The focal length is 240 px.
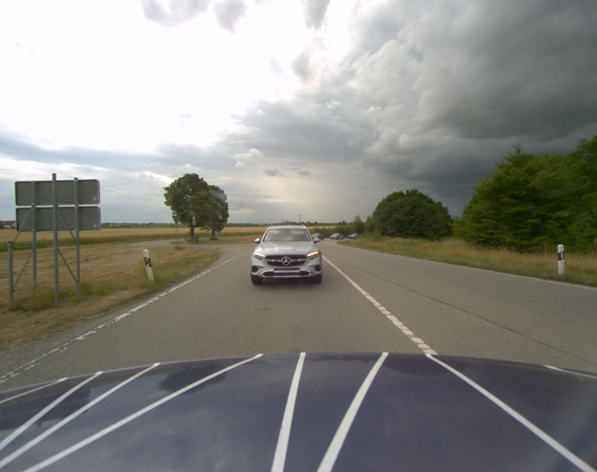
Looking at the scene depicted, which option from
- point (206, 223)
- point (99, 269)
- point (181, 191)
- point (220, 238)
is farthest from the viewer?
point (220, 238)

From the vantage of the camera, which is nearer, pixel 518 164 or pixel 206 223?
pixel 518 164

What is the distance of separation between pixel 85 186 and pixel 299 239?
233 inches

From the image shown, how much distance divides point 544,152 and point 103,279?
23349mm

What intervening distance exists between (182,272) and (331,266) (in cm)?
592

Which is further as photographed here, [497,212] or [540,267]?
[497,212]

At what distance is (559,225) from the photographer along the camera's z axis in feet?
41.8

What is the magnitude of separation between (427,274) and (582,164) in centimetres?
1772

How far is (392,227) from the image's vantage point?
105ft

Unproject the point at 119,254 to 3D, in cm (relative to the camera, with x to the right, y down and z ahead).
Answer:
(-1276, 128, 1773)

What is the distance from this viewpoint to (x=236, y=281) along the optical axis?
7.72 metres

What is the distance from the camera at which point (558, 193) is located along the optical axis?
1306cm

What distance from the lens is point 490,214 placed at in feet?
54.1

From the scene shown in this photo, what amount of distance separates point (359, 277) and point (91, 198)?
7669mm

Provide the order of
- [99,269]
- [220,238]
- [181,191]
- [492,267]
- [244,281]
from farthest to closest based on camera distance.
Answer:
[220,238], [181,191], [99,269], [492,267], [244,281]

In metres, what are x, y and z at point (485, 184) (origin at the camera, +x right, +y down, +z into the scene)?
(12.32, -3.37, 15.65)

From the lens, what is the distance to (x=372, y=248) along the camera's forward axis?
2253 cm

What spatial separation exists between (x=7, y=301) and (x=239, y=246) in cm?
1691

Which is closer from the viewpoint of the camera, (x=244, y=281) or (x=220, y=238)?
(x=244, y=281)

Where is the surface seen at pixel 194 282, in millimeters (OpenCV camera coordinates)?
(-3208, 1429, 7620)

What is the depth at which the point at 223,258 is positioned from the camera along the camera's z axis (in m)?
14.1

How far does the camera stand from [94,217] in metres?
5.93

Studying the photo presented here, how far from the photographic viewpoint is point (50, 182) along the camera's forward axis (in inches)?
211
